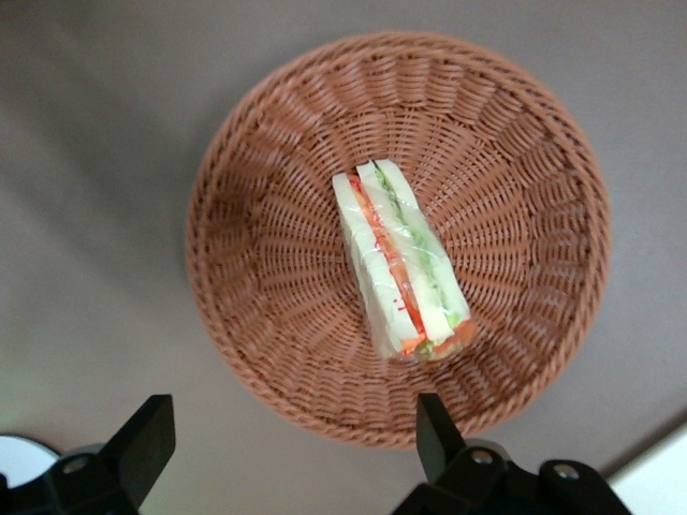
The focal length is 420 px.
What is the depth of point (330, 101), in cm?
29.2
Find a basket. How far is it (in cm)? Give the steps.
Position in the image: (516, 138)
Endpoints: (187, 229), (609, 250)
Size in pixels = sqrt((609 - 187)^2 + (250 - 229)^2) = 423 px
True size ≈ 28.6 cm
Depth = focal length * true size / size in pixels = 420 * 28.6 / 423 = 28.4 cm
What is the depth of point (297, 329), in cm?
35.0
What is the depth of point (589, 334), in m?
0.340
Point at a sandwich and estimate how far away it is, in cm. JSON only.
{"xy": [398, 263], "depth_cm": 24.0}
